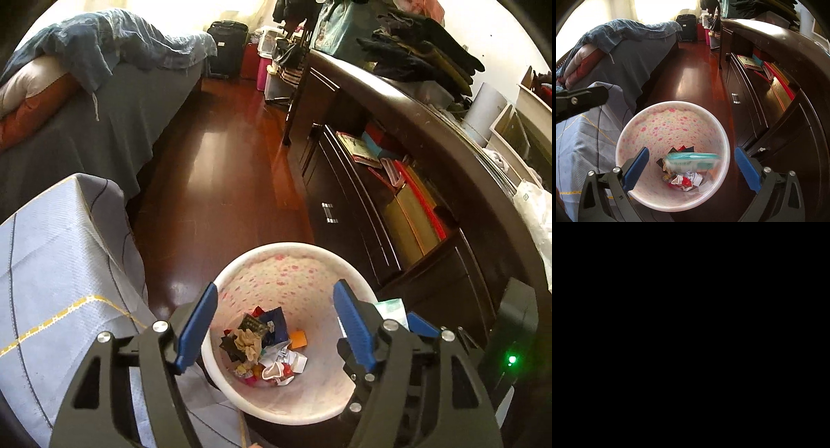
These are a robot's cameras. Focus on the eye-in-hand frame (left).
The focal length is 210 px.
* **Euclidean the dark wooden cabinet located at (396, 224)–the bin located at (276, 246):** 36.6 cm
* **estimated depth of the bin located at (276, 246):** 25.8 cm
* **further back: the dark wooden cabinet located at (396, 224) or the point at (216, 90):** the point at (216, 90)
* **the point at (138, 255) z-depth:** 41.0 cm
